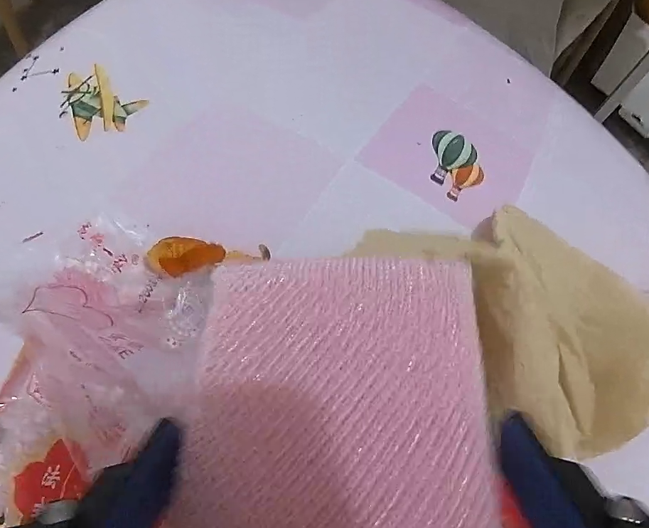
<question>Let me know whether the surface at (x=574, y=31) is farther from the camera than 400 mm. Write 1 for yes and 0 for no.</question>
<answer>1</answer>
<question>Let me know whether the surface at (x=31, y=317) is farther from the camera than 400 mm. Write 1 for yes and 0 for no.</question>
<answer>0</answer>
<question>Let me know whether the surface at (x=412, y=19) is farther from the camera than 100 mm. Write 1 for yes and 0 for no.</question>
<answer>1</answer>
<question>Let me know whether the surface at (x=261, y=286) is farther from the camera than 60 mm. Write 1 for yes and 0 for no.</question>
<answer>1</answer>
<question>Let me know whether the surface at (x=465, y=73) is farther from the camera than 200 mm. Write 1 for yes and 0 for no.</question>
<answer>1</answer>
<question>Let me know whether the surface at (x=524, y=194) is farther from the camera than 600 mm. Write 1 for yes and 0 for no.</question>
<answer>0</answer>
